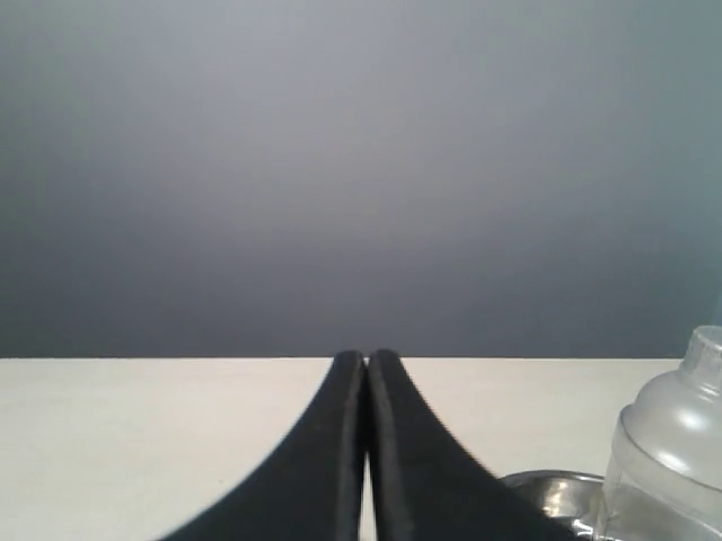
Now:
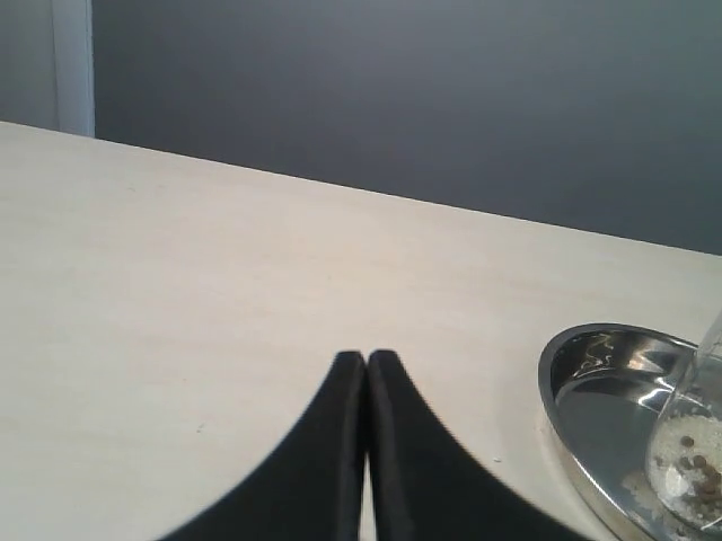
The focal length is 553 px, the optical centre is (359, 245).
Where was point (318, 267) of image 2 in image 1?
[212, 470]
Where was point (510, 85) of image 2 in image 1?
[392, 224]
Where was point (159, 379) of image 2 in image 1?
out of view
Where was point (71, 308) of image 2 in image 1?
out of view
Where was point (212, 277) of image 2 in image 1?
[84, 516]
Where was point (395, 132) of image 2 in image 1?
[292, 282]
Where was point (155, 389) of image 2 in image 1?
out of view
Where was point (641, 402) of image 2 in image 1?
out of view
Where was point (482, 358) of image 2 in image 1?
out of view
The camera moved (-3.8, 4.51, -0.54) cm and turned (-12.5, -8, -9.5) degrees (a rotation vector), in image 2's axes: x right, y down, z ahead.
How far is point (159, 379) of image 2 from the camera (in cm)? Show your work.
In image 1: out of view, so can't triangulate
Estimated depth ≈ 36.7 cm
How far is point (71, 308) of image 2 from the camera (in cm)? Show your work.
In image 1: out of view, so can't triangulate
Estimated depth ≈ 40.9 cm
